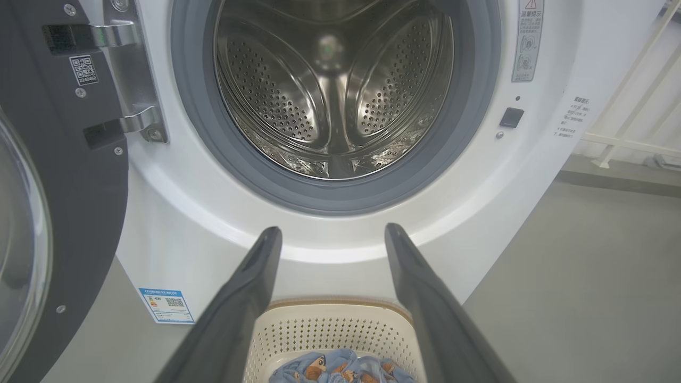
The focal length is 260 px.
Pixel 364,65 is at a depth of 21.3 inches.
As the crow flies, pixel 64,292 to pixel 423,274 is 11.4 inches.
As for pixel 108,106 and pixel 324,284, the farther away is pixel 324,284.
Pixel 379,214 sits 14.5 inches from the camera.
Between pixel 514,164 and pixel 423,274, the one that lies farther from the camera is pixel 514,164.
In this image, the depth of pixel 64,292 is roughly 8.2 inches.
